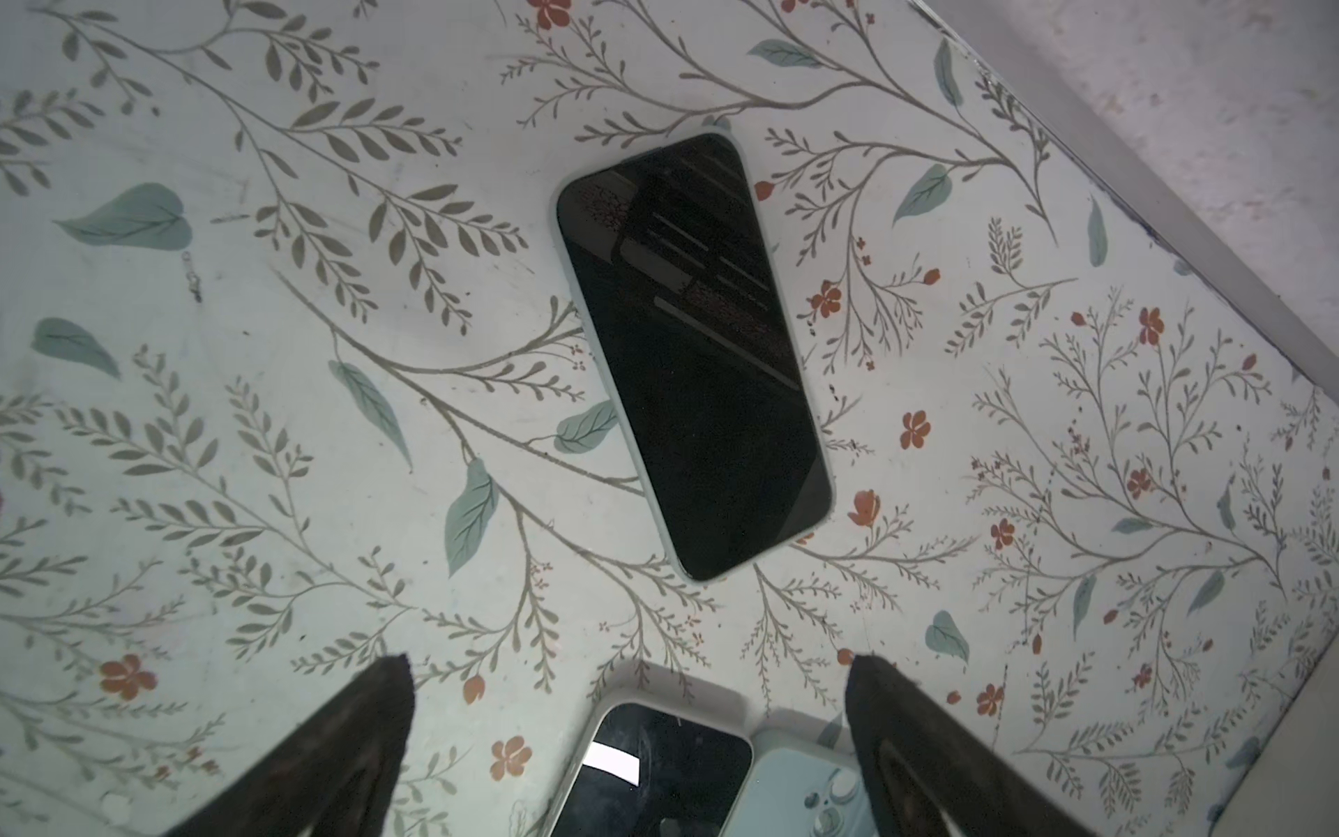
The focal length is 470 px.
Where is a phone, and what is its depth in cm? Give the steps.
Position in the image: (692, 354)
Opposite edges: (636, 156), (753, 557)
Apparent size = √((753 - 636)² + (557 - 156)²) = 418 px
Physical size ≈ 14.6 cm
Distance from the camera = focal length · physical size / apparent size = 470 · 14.6 / 418 = 16.4 cm
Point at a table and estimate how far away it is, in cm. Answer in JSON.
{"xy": [217, 434], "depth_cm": 15.0}
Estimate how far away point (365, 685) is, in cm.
8.1
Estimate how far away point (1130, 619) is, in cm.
25.5
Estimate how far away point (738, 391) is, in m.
0.18
